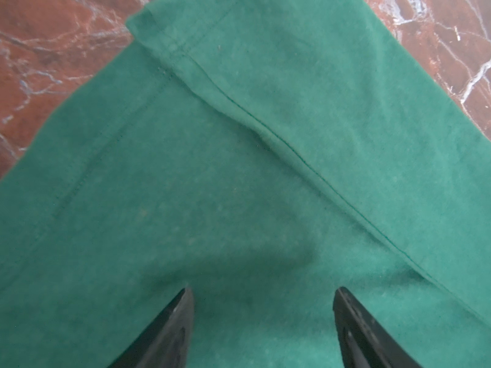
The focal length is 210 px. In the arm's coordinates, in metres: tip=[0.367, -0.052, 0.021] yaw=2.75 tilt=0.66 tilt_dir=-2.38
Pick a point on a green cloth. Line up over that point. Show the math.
Green cloth: at (263, 164)
Going straight down, the gripper lands at: (254, 292)
Error right in the image ≈ 0.004 m
Error up in the image ≈ 0.062 m
Image right, in the arm's axes = (cos(yaw), sin(yaw)) = (cos(2.75), sin(2.75)) = (-0.924, 0.382)
Image up, in the arm's axes = (-sin(yaw), cos(yaw)) = (-0.382, -0.924)
Move = error right × image right + error up × image up = 0.004 × (-0.924, 0.382) + 0.062 × (-0.382, -0.924) = (-0.027, -0.056) m
Goal = tip + move = (0.367, -0.052) + (-0.027, -0.056) = (0.340, -0.108) m
Distance to move = √((-0.027)² + (-0.056)²) = 0.062 m
Lined up before moving (within 0.02 m)? 0.062 ≥ 0.02, so no
